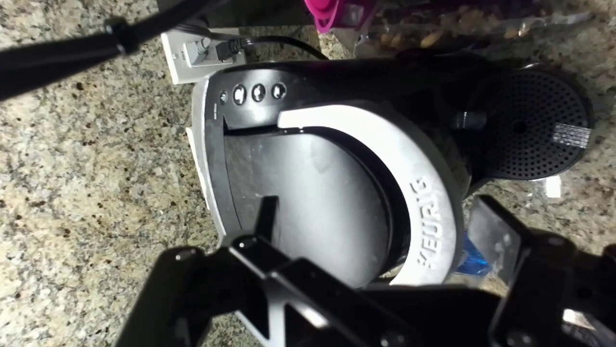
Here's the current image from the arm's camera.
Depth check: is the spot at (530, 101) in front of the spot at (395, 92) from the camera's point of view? No.
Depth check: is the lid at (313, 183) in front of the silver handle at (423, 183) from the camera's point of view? No.
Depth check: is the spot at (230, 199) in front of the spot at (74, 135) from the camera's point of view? Yes.
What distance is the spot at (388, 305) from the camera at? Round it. ~0.09 m.
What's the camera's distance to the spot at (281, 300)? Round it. ~0.09 m.
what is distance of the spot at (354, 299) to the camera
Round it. ~0.08 m.
